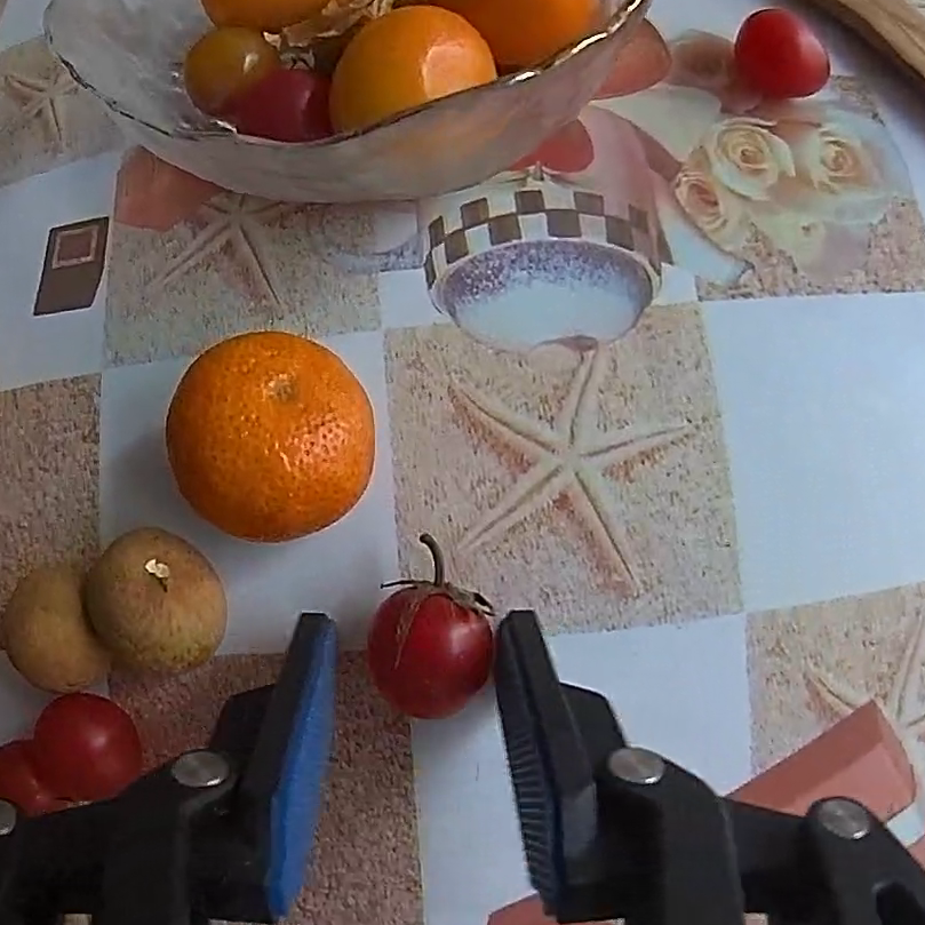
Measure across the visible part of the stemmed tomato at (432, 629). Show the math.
Real size ~ 2.3 cm
Edge pixels: (372, 682), (474, 593)
Size in pixels = sqrt((474 - 372)**2 + (682 - 593)**2) = 135 px
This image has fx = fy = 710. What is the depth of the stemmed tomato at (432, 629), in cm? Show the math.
Distance = focal length * real size / size in pixels = 710 * 2.3 / 135 = 12.1 cm
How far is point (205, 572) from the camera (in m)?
0.12
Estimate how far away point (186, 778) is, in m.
0.07
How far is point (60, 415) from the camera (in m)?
0.15
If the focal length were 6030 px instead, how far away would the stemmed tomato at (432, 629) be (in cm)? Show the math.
Distance = focal length * real size / size in pixels = 6030 * 2.3 / 135 = 102.7 cm
